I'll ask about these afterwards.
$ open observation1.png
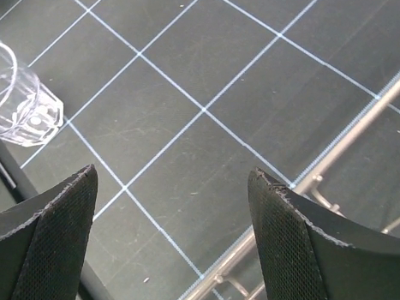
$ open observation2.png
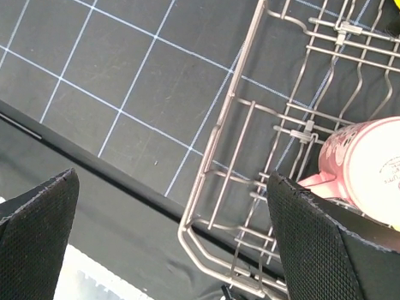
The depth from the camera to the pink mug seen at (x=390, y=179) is 268 mm.
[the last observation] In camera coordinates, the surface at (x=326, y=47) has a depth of 388 mm.
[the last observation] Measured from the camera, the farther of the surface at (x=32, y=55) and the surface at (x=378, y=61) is the surface at (x=32, y=55).
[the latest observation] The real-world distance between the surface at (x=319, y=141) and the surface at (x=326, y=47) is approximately 108 mm.
